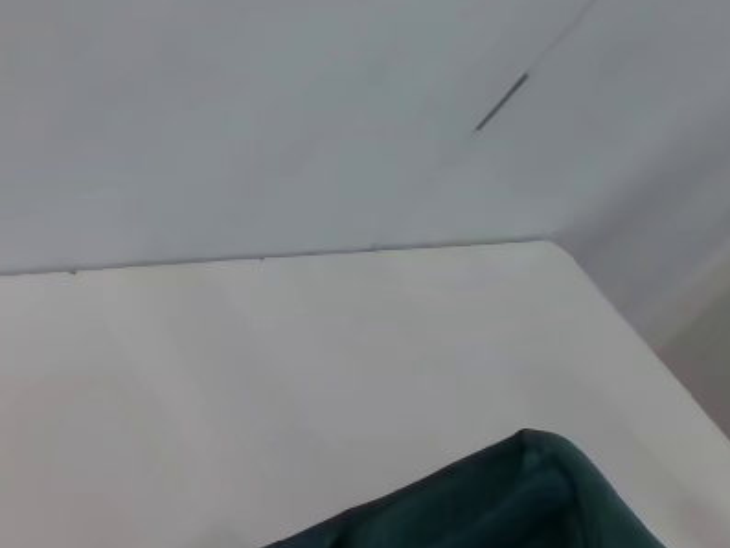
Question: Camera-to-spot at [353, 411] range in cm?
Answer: 57.1 cm

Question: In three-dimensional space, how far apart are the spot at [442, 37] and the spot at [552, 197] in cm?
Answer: 30.9 cm

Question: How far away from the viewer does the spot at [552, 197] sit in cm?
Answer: 80.5 cm

